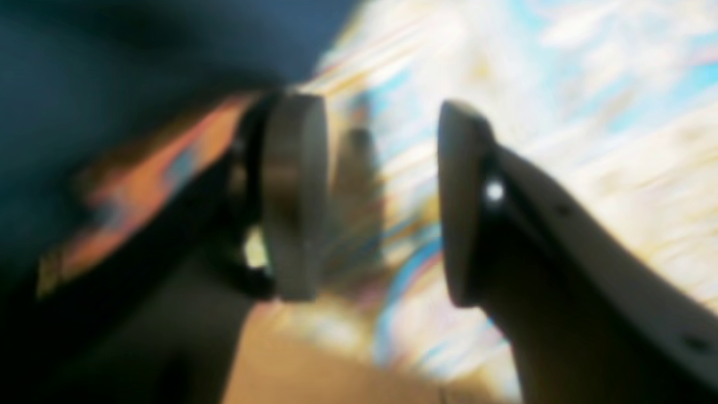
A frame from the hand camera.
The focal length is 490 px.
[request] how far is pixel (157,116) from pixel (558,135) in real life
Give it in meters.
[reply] ~0.129m
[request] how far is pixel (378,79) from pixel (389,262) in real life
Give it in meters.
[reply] ~0.064m
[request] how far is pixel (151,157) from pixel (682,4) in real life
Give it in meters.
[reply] ~0.175m
